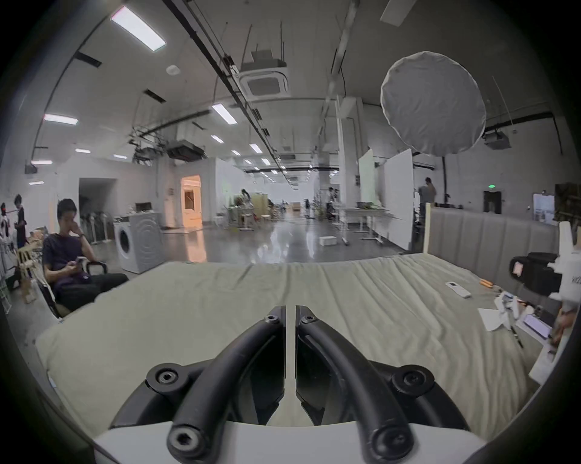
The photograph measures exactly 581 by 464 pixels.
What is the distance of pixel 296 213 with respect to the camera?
744.1 cm

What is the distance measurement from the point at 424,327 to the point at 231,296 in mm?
724

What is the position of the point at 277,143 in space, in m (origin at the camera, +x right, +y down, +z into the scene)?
(-0.673, -4.422, 7.753)

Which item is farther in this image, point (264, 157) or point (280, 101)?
point (264, 157)

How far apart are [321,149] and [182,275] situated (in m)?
7.89

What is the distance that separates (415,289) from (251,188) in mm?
7741

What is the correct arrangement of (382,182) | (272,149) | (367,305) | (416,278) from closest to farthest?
(367,305), (416,278), (382,182), (272,149)

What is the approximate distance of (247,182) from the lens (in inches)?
297.02

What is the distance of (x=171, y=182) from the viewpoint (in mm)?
6285

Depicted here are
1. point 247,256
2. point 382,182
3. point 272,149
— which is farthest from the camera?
point 272,149

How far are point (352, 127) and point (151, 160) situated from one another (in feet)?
27.55

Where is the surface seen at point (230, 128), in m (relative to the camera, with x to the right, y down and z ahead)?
(-2.584, -4.476, 6.197)

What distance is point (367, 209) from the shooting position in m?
3.40

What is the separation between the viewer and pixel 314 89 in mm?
4576

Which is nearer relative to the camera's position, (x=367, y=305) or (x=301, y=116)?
(x=367, y=305)

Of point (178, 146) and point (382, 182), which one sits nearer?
point (382, 182)

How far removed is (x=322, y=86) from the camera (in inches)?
171.82

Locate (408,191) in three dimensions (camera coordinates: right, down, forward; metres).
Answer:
(1.978, -0.701, 2.395)

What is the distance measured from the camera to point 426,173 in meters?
7.25

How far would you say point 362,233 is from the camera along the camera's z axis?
441.5 cm

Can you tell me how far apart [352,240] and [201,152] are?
690.1 cm

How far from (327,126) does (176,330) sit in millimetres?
7807

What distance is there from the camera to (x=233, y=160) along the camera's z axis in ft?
25.05
